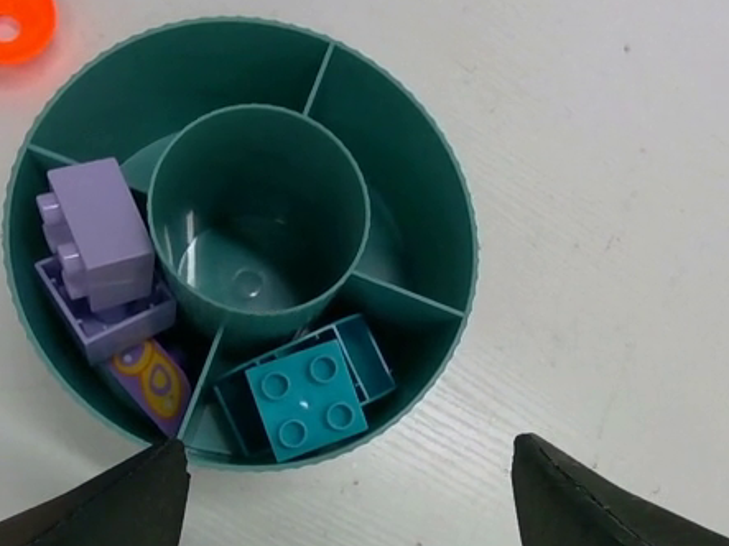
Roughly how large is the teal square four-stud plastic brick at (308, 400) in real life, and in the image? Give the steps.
Real span ≈ 3.1 cm
Edge pixels: (260, 417), (353, 385)
Apparent span = √((353 − 260)² + (417 − 385)²) = 98 px
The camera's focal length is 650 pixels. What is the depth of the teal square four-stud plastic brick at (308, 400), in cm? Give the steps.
Distance from the camera = focal length × real span ÷ apparent span = 650 × 3.1 ÷ 98 = 20.6 cm
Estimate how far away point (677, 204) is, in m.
0.358
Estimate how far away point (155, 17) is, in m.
0.305
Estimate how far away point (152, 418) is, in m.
0.224
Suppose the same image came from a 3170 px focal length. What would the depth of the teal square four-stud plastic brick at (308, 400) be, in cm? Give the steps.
Distance from the camera = focal length × real span ÷ apparent span = 3170 × 3.1 ÷ 98 = 100.3 cm
